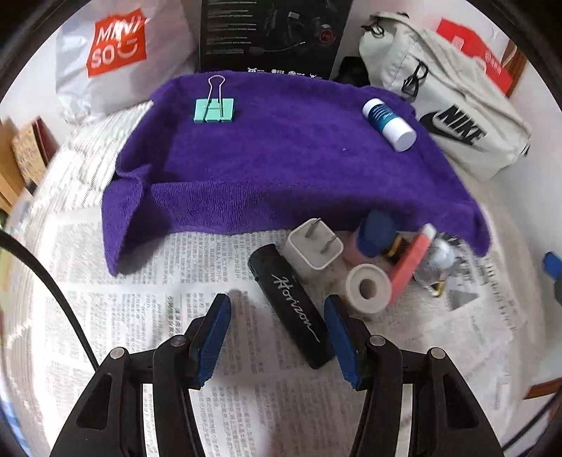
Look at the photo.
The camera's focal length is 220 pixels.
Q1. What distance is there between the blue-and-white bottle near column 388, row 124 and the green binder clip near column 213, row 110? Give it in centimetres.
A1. My estimate is 20.1 cm.

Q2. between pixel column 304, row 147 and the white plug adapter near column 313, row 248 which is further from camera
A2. The more distant is pixel column 304, row 147.

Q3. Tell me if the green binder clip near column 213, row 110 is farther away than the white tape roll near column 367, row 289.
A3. yes

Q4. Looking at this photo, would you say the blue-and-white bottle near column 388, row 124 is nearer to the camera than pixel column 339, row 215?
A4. no

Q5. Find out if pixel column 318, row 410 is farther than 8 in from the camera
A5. no

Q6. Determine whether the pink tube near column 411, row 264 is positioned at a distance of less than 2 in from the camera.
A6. no

